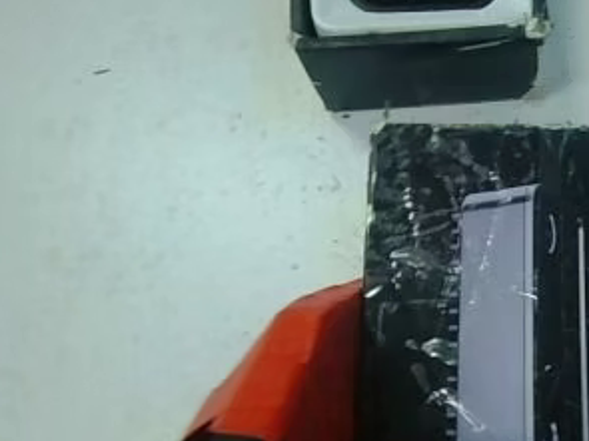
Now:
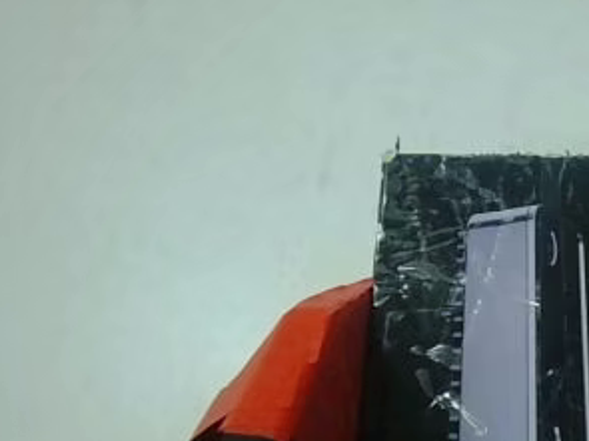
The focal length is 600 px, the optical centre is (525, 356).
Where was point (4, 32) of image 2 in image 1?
out of view
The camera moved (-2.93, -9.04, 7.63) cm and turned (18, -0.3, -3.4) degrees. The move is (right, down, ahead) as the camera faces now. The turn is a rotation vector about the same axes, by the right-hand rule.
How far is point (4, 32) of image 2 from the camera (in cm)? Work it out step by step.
Same point in image 1: out of view, so can't triangulate
Estimated depth ≈ 15.7 cm
